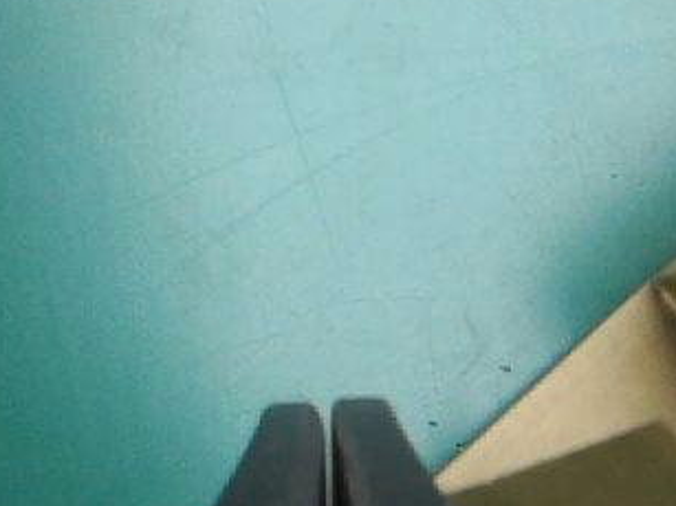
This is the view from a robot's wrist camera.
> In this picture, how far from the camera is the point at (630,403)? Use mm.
355 mm
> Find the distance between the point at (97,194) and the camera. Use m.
0.346 m
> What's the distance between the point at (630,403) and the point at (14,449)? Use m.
0.193 m
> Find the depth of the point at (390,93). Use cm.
36.3 cm
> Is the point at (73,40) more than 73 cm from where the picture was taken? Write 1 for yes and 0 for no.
0
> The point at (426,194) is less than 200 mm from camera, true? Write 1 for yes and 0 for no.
0
